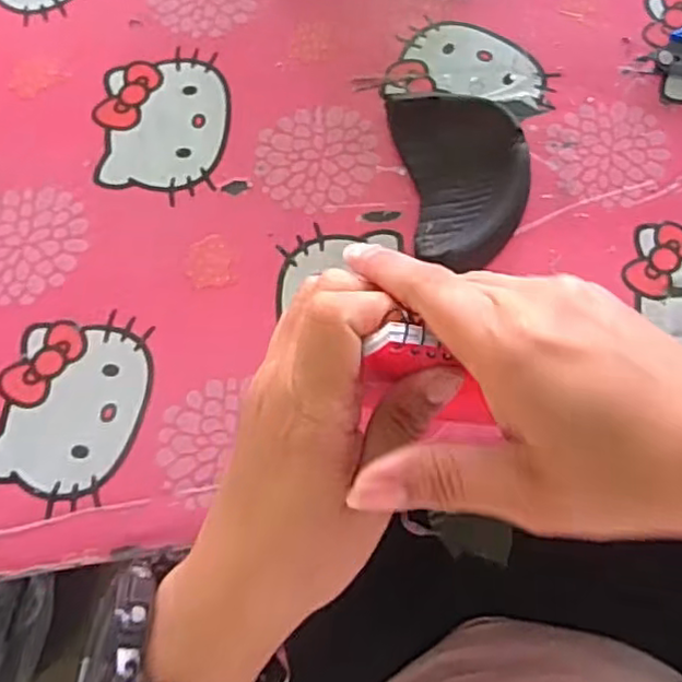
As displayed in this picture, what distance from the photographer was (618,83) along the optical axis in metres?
0.347

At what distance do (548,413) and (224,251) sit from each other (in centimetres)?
22.8

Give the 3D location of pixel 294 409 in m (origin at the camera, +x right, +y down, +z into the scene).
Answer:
(-0.012, 0.018, 0.230)

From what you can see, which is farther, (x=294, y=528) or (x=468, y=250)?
(x=468, y=250)

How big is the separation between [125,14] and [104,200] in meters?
0.116

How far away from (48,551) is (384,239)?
0.211 meters

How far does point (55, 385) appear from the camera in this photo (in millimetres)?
382

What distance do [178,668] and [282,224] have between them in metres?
0.200

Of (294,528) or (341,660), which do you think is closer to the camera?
(294,528)

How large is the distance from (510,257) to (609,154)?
3.21 inches

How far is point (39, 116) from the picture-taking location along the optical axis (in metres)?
0.399

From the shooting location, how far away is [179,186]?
0.381 meters

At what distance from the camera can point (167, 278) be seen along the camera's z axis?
37.6cm

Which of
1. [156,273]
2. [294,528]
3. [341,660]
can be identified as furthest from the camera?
[341,660]

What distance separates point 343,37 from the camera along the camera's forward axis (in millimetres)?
376

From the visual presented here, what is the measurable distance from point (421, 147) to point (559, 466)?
8.05 inches

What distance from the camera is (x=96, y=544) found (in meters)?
0.371

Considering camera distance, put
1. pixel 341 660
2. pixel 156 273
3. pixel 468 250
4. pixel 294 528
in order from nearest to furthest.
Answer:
pixel 294 528, pixel 468 250, pixel 156 273, pixel 341 660

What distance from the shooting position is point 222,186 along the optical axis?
377 mm

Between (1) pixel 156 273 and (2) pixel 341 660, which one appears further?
(2) pixel 341 660

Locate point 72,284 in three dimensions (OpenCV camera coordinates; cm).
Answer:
(-13.6, -3.5, 38.6)

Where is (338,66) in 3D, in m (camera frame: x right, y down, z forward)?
(-0.002, -0.160, 0.374)

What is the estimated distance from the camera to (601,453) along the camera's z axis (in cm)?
18.9
